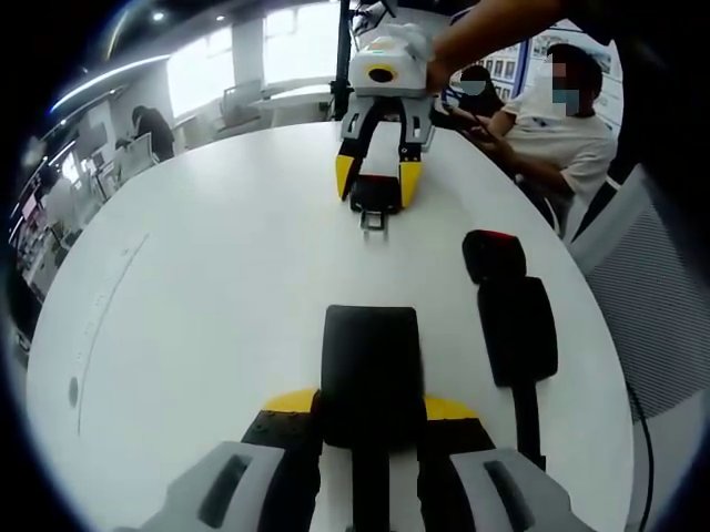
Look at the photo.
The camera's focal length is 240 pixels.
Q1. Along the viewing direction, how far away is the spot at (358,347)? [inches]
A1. 4.3 inches from the camera.

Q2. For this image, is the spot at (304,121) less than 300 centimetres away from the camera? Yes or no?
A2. Yes.

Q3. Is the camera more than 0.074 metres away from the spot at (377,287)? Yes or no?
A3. Yes.

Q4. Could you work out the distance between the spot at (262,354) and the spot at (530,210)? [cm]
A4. Around 37.8 centimetres.

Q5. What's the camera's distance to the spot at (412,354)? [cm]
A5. The depth is 11.0 centimetres.

